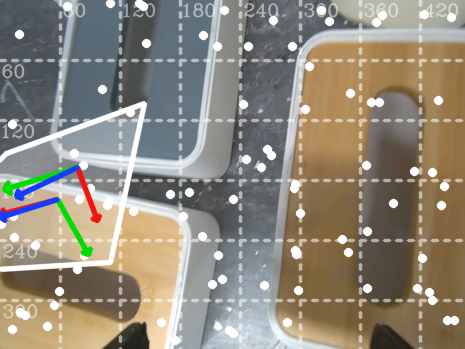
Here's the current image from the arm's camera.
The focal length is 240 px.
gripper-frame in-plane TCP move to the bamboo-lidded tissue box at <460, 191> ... 11.0 centimeters to the right; 3.1 centimeters up.
